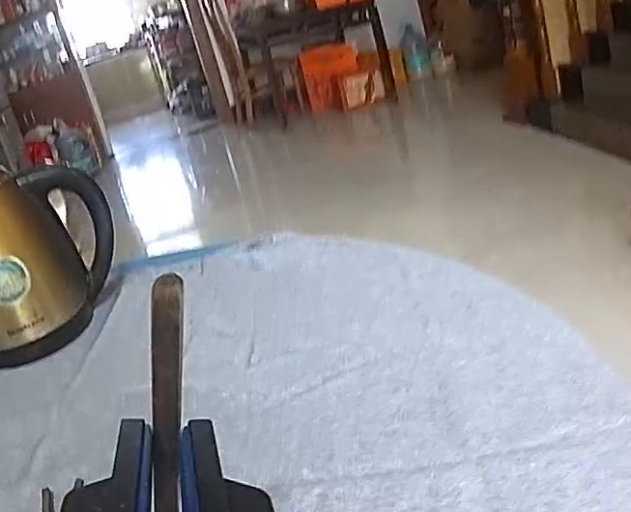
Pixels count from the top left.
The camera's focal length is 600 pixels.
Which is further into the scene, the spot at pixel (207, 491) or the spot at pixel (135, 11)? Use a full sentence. Seen from the camera, of the spot at pixel (207, 491) and the spot at pixel (135, 11) the further one is the spot at pixel (135, 11).
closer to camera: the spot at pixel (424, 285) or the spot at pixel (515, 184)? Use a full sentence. Between the spot at pixel (424, 285) and the spot at pixel (515, 184), the one that comes first in depth is the spot at pixel (424, 285).
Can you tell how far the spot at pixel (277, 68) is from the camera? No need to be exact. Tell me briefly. The spot at pixel (277, 68) sits 14 ft from the camera.
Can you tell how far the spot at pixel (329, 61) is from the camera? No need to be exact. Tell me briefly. The spot at pixel (329, 61) sits 13 ft from the camera.
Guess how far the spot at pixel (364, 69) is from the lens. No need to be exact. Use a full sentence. Measured from the camera, the spot at pixel (364, 69) is 14 ft away.
